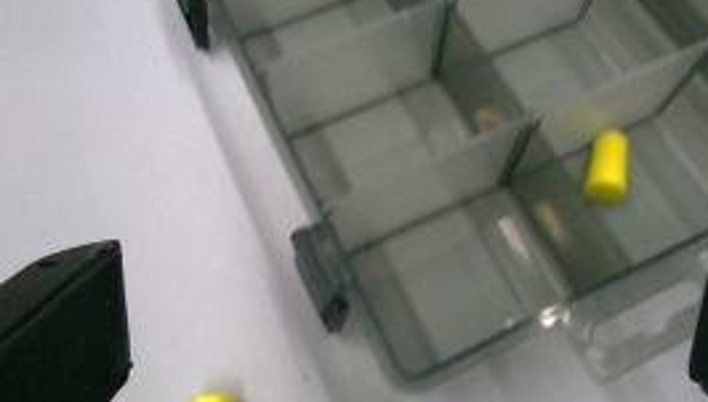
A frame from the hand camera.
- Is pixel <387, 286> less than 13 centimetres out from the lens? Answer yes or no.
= No
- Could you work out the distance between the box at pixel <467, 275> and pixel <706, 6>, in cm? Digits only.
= 13.6
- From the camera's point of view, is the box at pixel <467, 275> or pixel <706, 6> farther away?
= pixel <706, 6>
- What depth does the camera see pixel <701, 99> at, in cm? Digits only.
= 20.8
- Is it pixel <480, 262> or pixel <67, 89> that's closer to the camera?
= pixel <480, 262>
